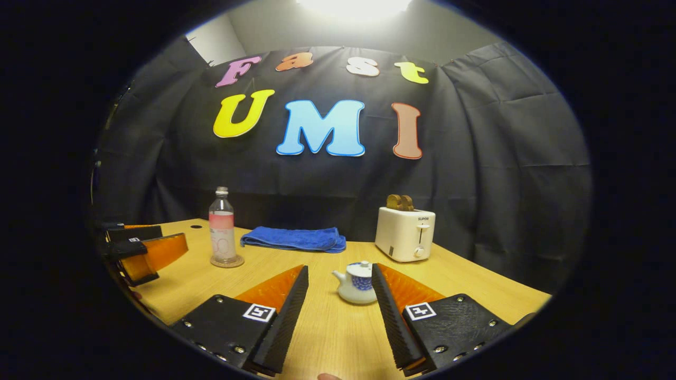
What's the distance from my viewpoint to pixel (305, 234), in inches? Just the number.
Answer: 23.0
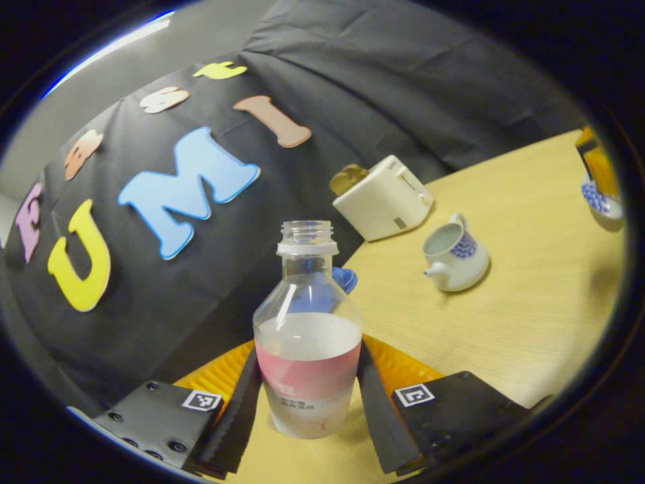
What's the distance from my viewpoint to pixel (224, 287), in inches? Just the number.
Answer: 19.8
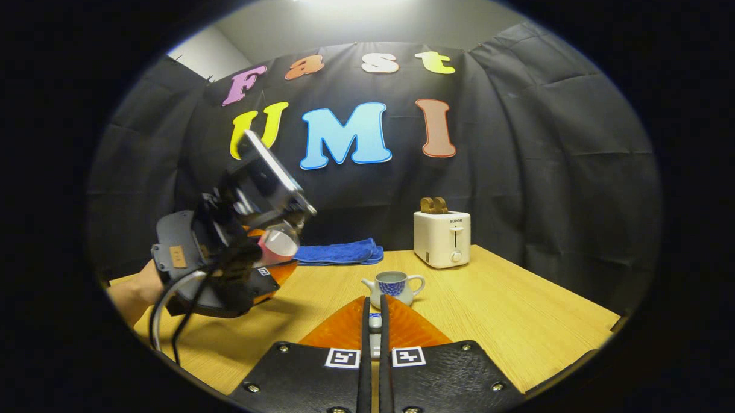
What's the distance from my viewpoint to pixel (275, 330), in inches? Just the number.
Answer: 8.6
